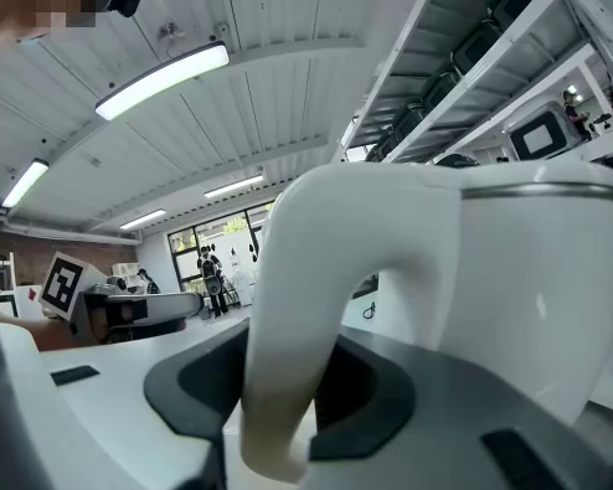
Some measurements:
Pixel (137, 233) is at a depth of 4.00 m.
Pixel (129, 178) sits 2.19 m from the camera.
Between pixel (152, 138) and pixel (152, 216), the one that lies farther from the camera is pixel (152, 216).
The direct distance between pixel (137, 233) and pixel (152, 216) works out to 1.69 m.
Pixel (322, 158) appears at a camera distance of 3.98 m.
